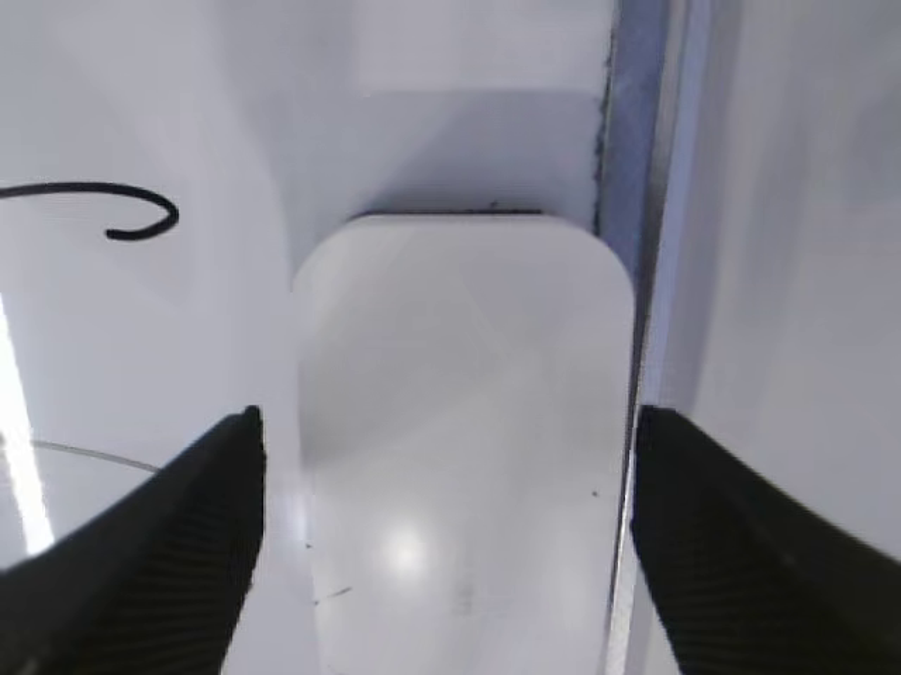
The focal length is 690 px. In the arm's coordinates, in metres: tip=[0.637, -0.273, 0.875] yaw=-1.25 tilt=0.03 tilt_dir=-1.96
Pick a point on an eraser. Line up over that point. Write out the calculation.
Eraser: at (465, 311)
Where the gripper would land: (445, 428)
Offset right in the picture ≈ 0.003 m
Offset up in the picture ≈ 0.023 m
Picture right, in the arm's axes = (cos(yaw), sin(yaw)) = (cos(-1.25), sin(-1.25)) = (0.315, -0.949)
Picture up, in the arm's axes = (-sin(yaw), cos(yaw)) = (0.949, 0.315)
Move = offset right × picture right + offset up × picture up = 0.003 × (0.315, -0.949) + 0.023 × (0.949, 0.315) = (0.023, 0.004) m
Target = tip + move = (0.637, -0.273) + (0.023, 0.004) = (0.660, -0.269) m
Distance to move = √(0.023² + 0.004²) = 0.023 m
Lined up before the move (within 0.02 m)? 0.023 ≥ 0.02, so no
